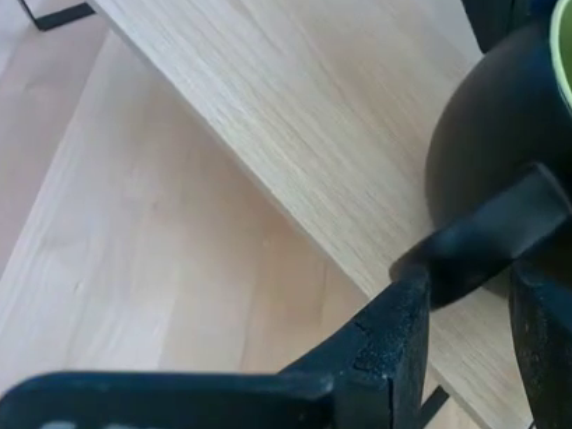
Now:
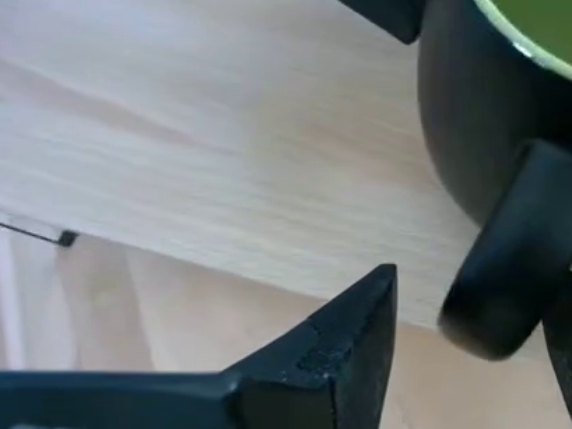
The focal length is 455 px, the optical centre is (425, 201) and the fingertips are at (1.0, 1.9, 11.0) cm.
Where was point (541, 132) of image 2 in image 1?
[547, 160]
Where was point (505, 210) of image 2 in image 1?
[492, 205]
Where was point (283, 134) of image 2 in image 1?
[318, 56]
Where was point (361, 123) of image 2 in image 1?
[383, 98]
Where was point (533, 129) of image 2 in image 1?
[541, 155]
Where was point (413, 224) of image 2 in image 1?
[379, 190]
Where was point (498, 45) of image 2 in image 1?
[546, 90]
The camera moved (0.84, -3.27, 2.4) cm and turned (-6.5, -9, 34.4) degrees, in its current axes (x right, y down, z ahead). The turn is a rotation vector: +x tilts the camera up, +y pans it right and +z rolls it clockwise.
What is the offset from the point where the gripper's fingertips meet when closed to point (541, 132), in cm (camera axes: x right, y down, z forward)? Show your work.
In image 1: (547, 160)
Lens distortion: small
Without the rotation = (547, 160) rotated by (6.5, 9, -34.4) degrees = (563, 18)
Disparity in y = 18 − 132 = -114 px
Pixels from centre = 18 − 201 = -183 px
Depth = (focal length × move down − pixels from centre × move ahead) / disparity = (455 × (-3.27) − (-183) × 2.4) / (-114) = (-1487.85 − (-439.2)) / (-114) = -1048.65 / (-114) = 9.2 cm
Right of the camera = (x − centre x) × depth / focal length = (541 − 425) × 9.2 / 455 = 2.3 cm
Down from the camera = (y − centre y) × depth / focal length = (132 − 201) × 9.2 / 455 = -1.4 cm
From the fingertips = (right, down, depth) − fingertips = (2.3, -1.4, 9.2) − (1.0, 1.9, 11.0) = (1.3, -3.3, -1.8) cm
Between the fingers? no
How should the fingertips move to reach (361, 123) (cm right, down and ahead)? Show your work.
In image 1: (383, 98)
Lens distortion: small
Without the rotation = (383, 98) rotated by (6.5, 9, -34.4) degrees = (383, 69)
Disparity in y = 69 − 123 = -54 px
Pixels from centre = 69 − 201 = -132 px
Depth = (focal length × move down − pixels from centre × move ahead) / disparity = (455 × (-3.27) − (-132) × 2.4) / (-54) = (-1487.85 − (-316.8)) / (-54) = -1171.05 / (-54) = 21.7 cm
Right of the camera = (x − centre x) × depth / focal length = (361 − 425) × 21.7 / 455 = -3.1 cm
Down from the camera = (y − centre y) × depth / focal length = (123 − 201) × 21.7 / 455 = -3.7 cm
From the fingertips = (right, down, depth) − fingertips = (-3.1, -3.7, 21.7) − (1.0, 1.9, 11.0) = (-4.1, -5.6, 10.7) cm
Between the fingers? no
